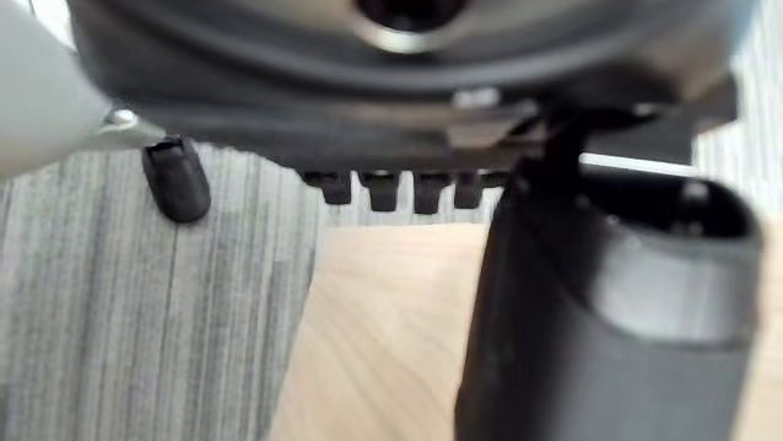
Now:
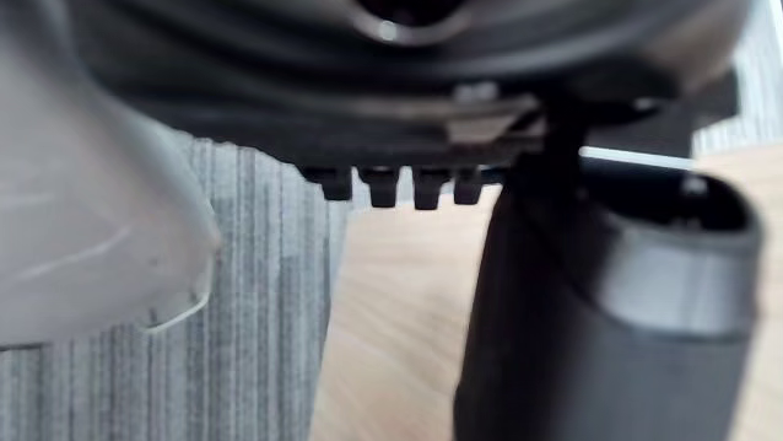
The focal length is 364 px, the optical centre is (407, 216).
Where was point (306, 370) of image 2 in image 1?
[285, 355]
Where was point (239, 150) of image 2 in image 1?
[248, 175]
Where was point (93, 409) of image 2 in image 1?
[120, 364]
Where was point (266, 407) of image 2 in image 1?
[250, 380]
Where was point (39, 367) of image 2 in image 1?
[85, 328]
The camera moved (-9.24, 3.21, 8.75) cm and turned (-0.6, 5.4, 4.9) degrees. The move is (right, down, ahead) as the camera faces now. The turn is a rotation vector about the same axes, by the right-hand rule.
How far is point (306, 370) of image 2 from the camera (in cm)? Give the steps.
In image 1: (285, 355)
Lens distortion: small
Without the rotation = (285, 355) rotated by (0.6, -5.4, -4.9) degrees = (259, 367)
Parallax in x = 259 - 306 = -47 px
Pixels from centre = 259 - 407 = -148 px
Depth = (focal length * move right - pixels from centre * move ahead) / parallax = (364 * (-9.24) - (-148) * 8.75) / (-47) = (-3363.36 - (-1295)) / (-47) = -2068.36 / (-47) = 44.0 cm
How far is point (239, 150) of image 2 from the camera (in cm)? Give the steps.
In image 1: (248, 175)
Lens distortion: small
Without the rotation = (248, 175) rotated by (0.6, -5.4, -4.9) degrees = (202, 185)
Parallax in x = 202 - 239 = -37 px
Pixels from centre = 202 - 407 = -205 px
Depth = (focal length * move right - pixels from centre * move ahead) / parallax = (364 * (-9.24) - (-205) * 8.75) / (-37) = (-3363.36 - (-1793.75)) / (-37) = -1569.61 / (-37) = 42.4 cm
